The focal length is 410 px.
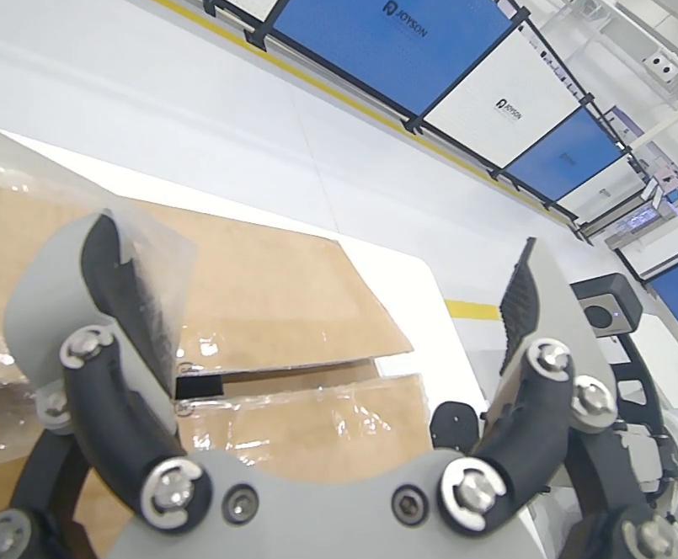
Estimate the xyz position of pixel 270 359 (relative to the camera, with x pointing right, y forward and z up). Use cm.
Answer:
(-3.9, 23.7, -4.5)

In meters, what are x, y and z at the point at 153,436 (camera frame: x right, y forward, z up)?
(-0.033, 0.074, -0.028)

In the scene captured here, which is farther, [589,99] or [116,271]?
[589,99]

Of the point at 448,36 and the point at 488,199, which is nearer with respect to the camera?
the point at 448,36

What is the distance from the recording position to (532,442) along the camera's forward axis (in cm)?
7.5

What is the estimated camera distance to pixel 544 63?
296.9 centimetres

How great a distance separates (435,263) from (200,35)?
172.6cm

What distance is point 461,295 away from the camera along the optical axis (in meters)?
2.261

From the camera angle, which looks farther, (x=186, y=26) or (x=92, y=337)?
(x=186, y=26)

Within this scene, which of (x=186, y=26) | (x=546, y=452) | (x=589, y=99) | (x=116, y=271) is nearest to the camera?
(x=546, y=452)

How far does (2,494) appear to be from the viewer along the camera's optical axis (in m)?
0.141

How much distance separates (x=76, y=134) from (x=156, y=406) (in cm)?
139.2

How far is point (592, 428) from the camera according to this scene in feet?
0.275

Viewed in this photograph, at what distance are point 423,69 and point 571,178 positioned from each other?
8.142 ft

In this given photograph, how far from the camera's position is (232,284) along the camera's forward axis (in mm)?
246

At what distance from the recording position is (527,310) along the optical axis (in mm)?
104

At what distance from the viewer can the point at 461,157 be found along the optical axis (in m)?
3.614

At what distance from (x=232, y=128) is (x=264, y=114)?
0.949 ft

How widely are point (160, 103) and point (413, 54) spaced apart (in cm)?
191.5

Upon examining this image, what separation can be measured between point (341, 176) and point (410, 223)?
511mm

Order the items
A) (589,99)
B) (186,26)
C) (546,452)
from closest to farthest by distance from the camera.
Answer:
(546,452) < (186,26) < (589,99)

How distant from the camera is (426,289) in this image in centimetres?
74.4

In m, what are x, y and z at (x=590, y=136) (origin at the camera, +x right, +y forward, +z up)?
(2.460, 3.807, 1.379)
